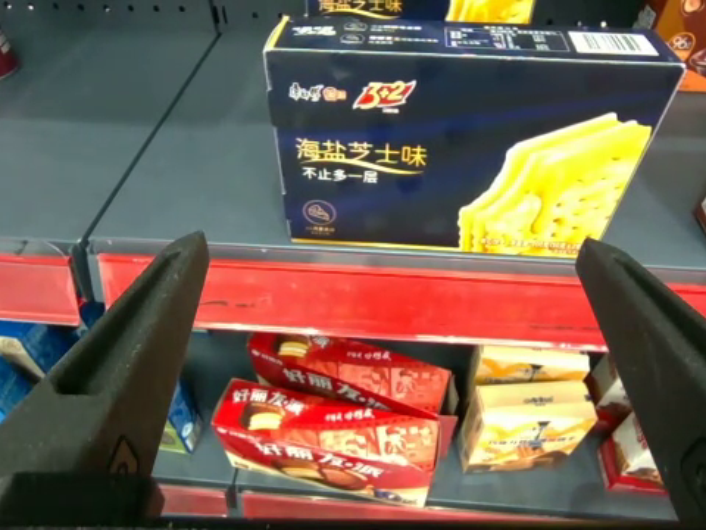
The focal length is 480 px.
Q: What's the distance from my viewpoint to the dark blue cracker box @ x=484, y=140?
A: 19.6 centimeters
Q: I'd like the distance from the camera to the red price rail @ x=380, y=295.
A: 24.6 centimeters
